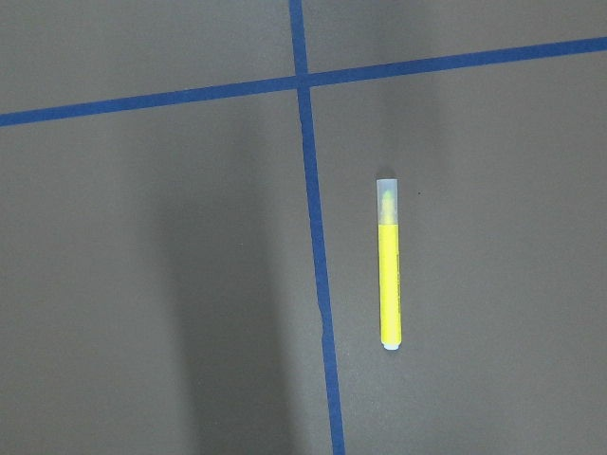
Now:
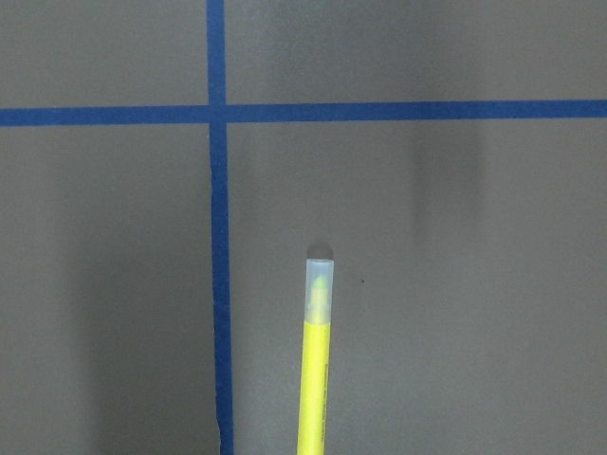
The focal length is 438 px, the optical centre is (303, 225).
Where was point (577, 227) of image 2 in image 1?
[579, 136]
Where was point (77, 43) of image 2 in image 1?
[198, 41]
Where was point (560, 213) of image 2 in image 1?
[564, 127]
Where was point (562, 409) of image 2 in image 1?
[582, 278]
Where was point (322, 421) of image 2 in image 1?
[398, 300]
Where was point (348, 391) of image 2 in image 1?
[415, 276]
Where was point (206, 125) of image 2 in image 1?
[294, 90]
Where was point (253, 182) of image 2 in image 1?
[332, 128]
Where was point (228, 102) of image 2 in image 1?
[309, 72]
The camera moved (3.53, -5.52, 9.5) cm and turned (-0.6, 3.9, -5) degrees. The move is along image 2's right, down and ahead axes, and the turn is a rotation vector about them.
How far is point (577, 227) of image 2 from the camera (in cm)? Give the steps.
In image 1: (579, 136)
Lens distortion: small
With the camera's turn undone = (579, 136) rotated by (0.6, -3.9, 5) degrees = (546, 157)
Disparity in y = 157 - 227 = -70 px
Pixels from centre = 157 - 225 = -68 px
Depth = (focal length * move down - pixels from centre * move ahead) / disparity = (438 * (-5.52) - (-68) * 9.5) / (-70) = (-2417.76 - (-646)) / (-70) = -1771.76 / (-70) = 25.3 cm
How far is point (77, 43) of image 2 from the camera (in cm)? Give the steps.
In image 1: (198, 41)
Lens distortion: small
With the camera's turn undone = (198, 41) rotated by (0.6, -3.9, 5) degrees = (183, 22)
Disparity in x = 183 - 77 = 106 px
Pixels from centre = 183 - 303 = -120 px
Depth = (focal length * move right - pixels from centre * move ahead) / disparity = (438 * 3.53 - (-120) * 9.5) / 106 = (1546.14 - (-1140)) / 106 = 2686.14 / 106 = 25.3 cm
